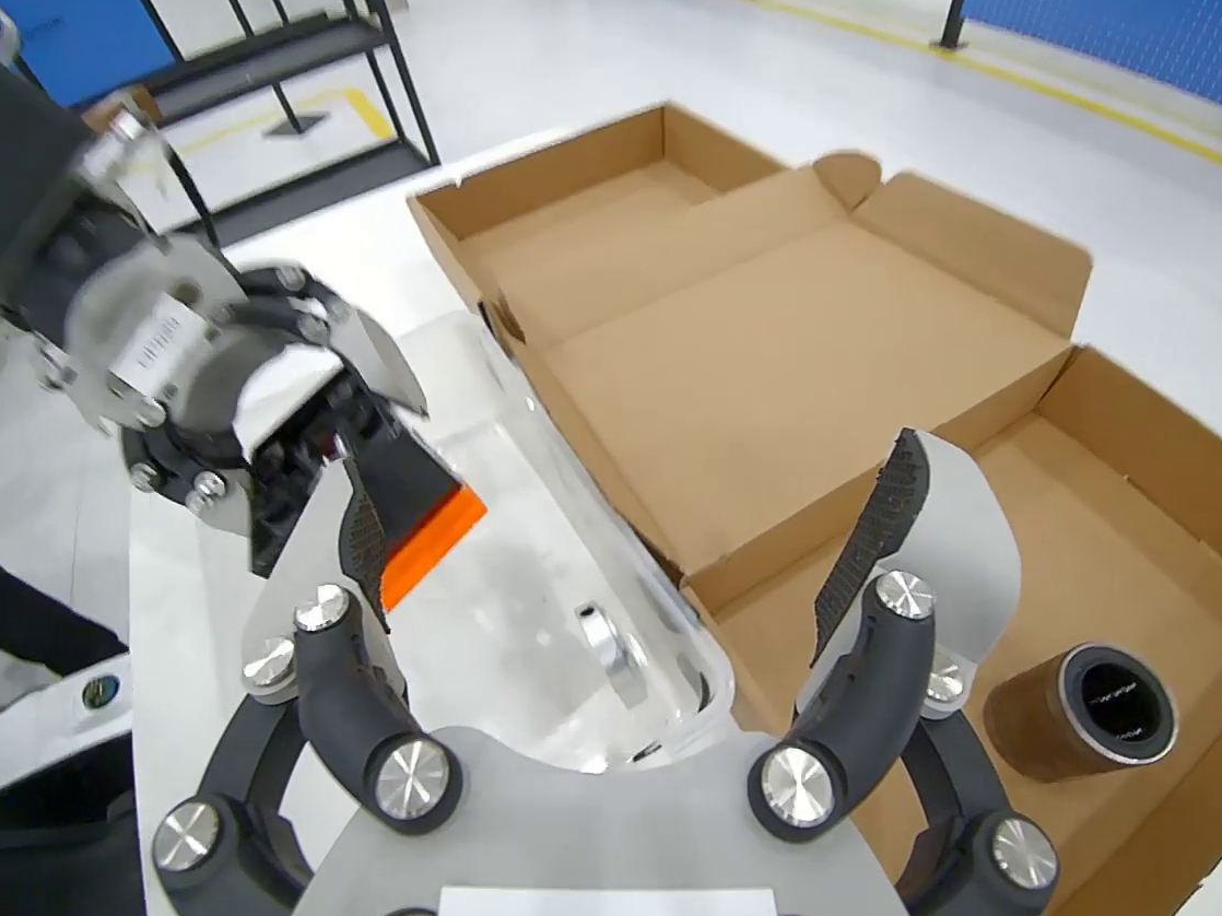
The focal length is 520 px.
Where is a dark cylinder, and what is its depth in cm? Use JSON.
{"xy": [1033, 723], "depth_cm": 23.0}
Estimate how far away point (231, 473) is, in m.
0.218
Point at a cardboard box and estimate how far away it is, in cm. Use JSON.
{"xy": [727, 330], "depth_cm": 38.3}
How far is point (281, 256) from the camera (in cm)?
61.2
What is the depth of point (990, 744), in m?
0.263
